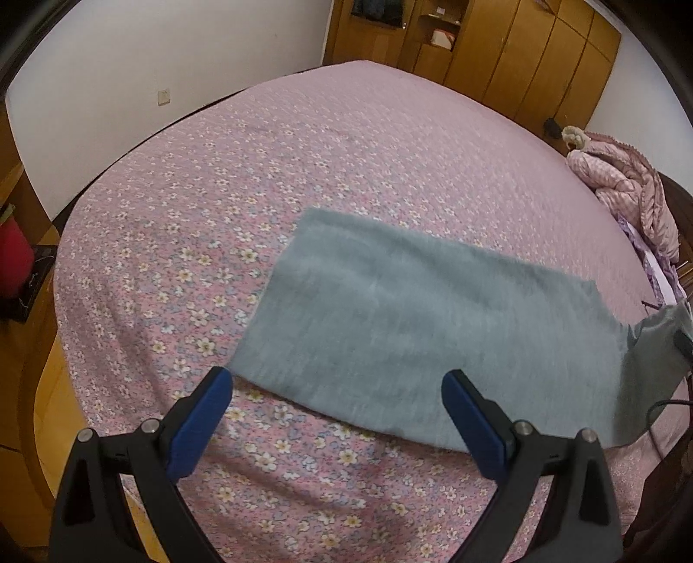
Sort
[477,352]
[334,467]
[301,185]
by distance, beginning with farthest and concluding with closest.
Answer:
[301,185] → [477,352] → [334,467]

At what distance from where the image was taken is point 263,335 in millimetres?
174

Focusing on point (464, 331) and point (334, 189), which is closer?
point (464, 331)

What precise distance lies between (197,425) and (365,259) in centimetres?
17.1

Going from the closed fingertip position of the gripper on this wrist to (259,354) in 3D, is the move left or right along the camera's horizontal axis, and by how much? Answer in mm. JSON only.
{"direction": "left", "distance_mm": 51}

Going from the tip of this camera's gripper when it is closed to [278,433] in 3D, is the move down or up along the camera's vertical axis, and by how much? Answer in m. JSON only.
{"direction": "down", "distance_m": 0.056}

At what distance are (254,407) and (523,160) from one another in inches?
31.36

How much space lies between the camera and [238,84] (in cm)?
137.4

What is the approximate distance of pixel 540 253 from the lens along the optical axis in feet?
0.882

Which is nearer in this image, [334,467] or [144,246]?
[334,467]

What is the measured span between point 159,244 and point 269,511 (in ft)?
0.752

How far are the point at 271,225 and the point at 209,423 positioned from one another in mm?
178

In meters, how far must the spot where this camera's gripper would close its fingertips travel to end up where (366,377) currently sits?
0.050

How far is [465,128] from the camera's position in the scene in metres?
0.512

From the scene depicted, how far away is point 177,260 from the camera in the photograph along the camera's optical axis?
19.0 centimetres

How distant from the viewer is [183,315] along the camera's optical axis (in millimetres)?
174

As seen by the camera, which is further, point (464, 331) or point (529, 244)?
point (529, 244)

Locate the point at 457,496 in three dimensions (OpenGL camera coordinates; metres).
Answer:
(0.091, -0.151, -0.144)

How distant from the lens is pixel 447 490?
14.6 cm

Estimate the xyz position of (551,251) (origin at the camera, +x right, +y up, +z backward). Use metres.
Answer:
(0.300, 0.061, -0.281)

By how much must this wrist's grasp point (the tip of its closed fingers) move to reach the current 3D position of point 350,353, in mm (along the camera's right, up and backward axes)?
(9, -4, -47)

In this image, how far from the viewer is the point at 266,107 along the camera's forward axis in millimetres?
363

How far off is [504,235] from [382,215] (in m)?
0.156

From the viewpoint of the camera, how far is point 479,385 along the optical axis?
171mm

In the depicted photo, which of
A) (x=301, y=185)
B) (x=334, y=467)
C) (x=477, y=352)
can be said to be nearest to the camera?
(x=334, y=467)

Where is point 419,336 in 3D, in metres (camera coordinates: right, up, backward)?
(0.060, -0.030, -0.187)

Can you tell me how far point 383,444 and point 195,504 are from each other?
15.1 centimetres
